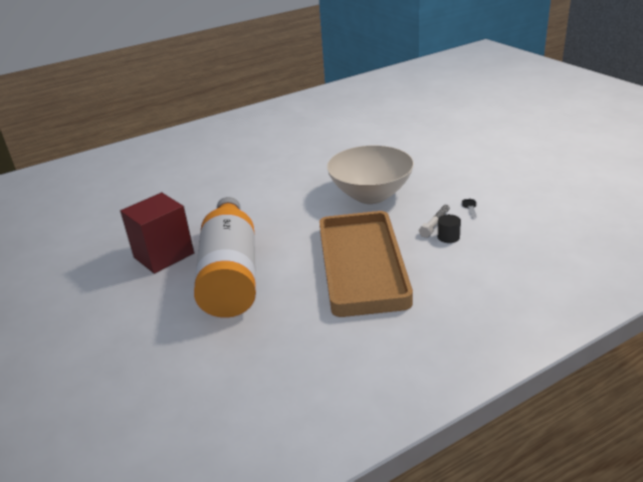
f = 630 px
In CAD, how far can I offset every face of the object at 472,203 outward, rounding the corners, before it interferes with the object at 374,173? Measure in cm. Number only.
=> 7.5
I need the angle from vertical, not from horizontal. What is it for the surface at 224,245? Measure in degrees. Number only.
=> 84
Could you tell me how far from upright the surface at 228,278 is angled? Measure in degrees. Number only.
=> 0
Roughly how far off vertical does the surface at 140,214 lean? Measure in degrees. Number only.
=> 90
